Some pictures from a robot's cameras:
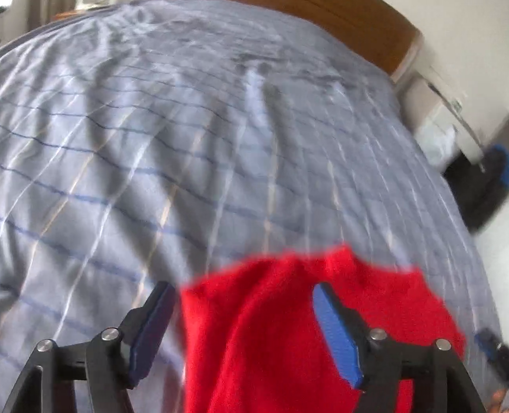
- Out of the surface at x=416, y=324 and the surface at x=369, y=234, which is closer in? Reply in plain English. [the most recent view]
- Closer: the surface at x=416, y=324
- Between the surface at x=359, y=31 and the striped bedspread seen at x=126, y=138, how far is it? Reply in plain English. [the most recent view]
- Approximately 57.9 inches.
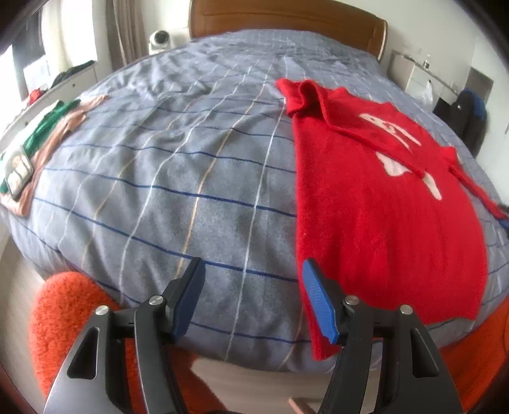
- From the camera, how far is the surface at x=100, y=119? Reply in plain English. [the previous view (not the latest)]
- Roughly 9.0 inches from the viewpoint.
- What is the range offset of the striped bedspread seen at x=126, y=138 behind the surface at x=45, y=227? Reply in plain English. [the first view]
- by 3.3 inches
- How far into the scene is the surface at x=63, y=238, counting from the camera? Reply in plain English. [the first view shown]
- It's 5.7 inches away.
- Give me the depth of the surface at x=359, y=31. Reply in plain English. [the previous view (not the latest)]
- I'd say 41.4 inches.
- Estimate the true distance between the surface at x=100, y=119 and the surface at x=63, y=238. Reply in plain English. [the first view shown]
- Best guess: 6.1 inches.
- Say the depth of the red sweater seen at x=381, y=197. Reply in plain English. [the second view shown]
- Around 6.4 inches.
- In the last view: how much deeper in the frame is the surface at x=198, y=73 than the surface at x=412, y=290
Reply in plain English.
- Around 10.2 inches, I think.
